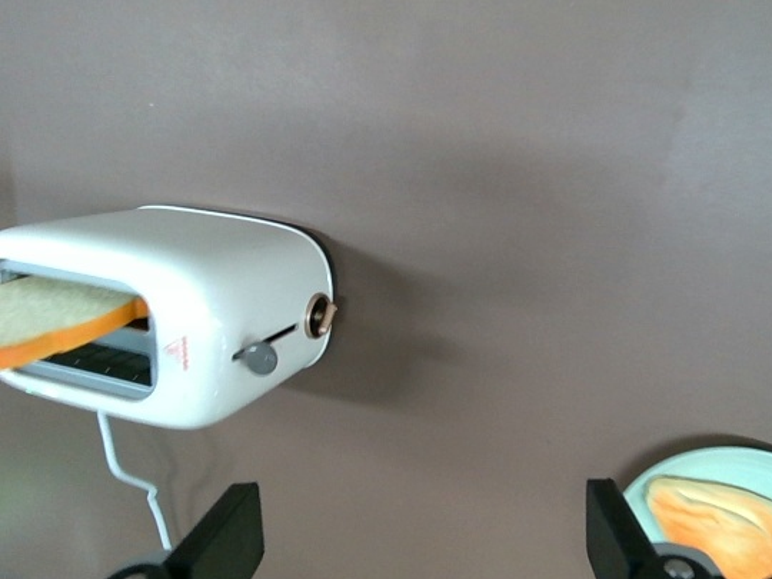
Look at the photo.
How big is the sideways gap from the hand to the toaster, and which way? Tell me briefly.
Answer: About 14.8 cm left.
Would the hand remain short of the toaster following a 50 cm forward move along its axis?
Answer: no
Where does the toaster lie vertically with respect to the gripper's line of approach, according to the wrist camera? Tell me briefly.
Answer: 2.5 cm up in the tool frame.
